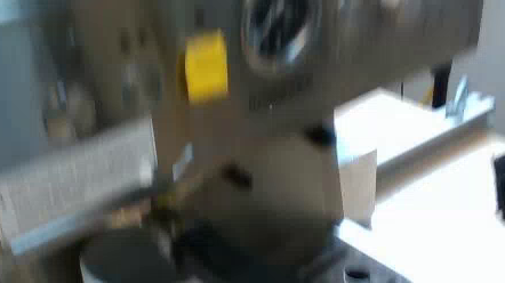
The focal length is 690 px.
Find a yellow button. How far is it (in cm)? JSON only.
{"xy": [206, 56], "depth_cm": 27.5}
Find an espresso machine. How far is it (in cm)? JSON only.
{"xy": [127, 62], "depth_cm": 25.4}
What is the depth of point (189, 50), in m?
0.270
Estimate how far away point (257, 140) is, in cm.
32.0
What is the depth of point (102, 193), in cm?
27.3
